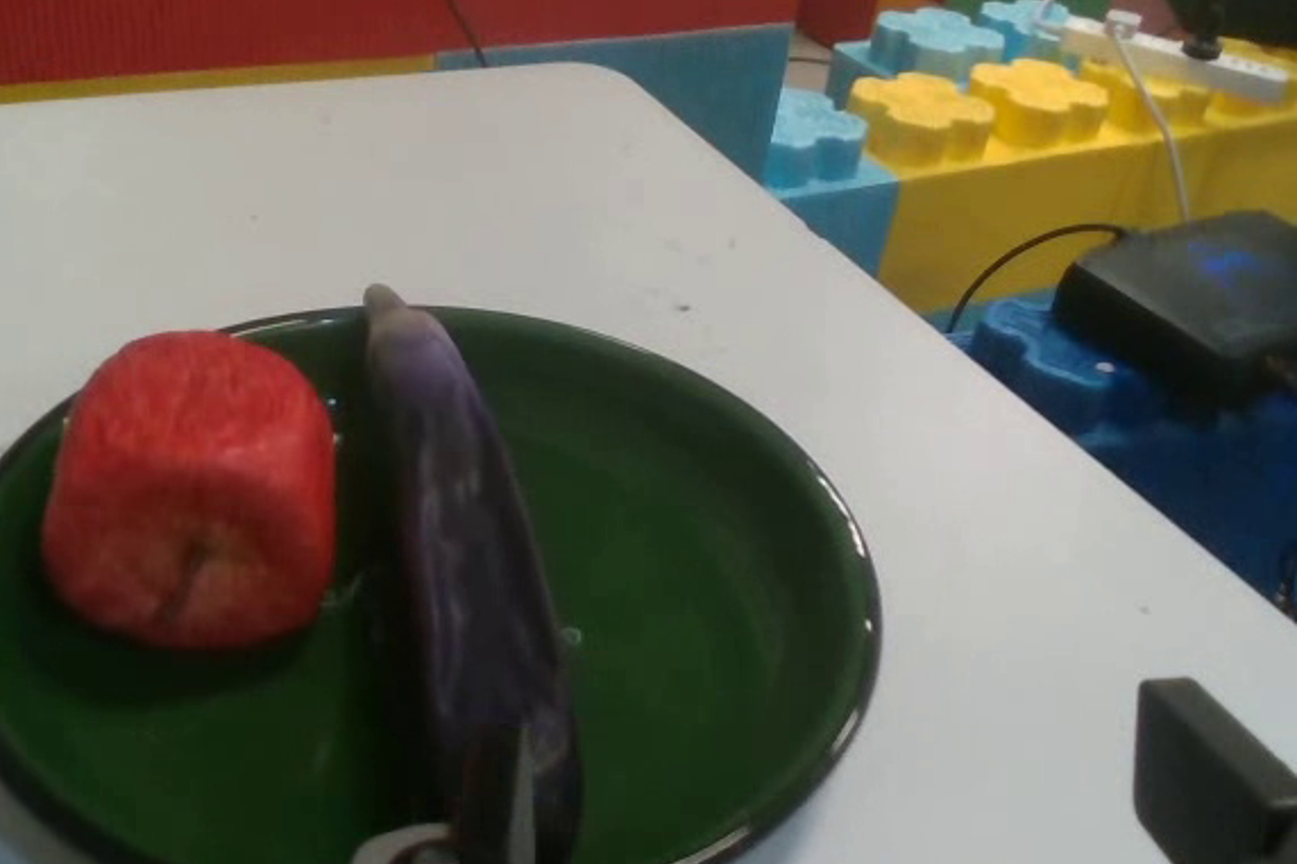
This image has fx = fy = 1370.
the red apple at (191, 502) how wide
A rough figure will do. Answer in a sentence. The red apple at (191, 502) is approximately 6 centimeters in width.
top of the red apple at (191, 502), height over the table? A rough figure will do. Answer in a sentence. The top of the red apple at (191, 502) is 6 centimeters above the table.
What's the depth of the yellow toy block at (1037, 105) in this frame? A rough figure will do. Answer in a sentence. Relative to the camera, the yellow toy block at (1037, 105) sits at a depth of 129 centimeters.
